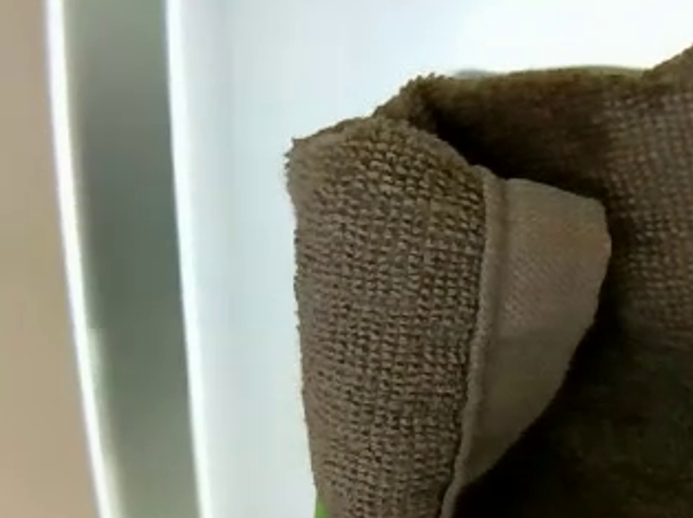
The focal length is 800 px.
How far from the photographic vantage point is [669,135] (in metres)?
0.125

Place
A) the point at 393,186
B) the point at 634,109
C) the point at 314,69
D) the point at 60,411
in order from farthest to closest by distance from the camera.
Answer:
the point at 60,411 > the point at 314,69 > the point at 634,109 > the point at 393,186

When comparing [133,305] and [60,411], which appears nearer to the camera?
[133,305]

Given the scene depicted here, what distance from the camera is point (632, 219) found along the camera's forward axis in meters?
0.127

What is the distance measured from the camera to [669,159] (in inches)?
4.90

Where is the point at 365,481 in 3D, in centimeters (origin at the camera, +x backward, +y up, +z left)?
(-11.0, -3.1, -0.3)

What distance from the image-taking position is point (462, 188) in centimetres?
10.3

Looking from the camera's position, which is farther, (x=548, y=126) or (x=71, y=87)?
(x=71, y=87)

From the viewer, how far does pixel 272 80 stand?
178mm

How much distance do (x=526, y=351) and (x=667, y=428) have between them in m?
0.040

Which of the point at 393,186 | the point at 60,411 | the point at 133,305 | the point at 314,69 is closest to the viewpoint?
the point at 393,186

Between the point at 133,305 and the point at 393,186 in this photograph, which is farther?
the point at 133,305

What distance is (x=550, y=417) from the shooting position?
0.457 ft

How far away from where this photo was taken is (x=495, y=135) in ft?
0.442

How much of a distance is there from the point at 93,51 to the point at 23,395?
0.445ft

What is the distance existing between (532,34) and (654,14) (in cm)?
2.4

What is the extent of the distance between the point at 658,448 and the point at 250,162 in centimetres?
11.0

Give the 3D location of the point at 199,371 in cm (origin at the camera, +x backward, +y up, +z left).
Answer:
(-20.8, -2.9, 3.9)

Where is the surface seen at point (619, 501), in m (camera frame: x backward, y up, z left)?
(-0.136, -0.044, -0.050)

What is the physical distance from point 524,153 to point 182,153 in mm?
94

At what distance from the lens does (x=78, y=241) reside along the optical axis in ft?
0.611

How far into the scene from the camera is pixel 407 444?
108 millimetres

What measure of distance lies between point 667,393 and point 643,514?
0.024 metres
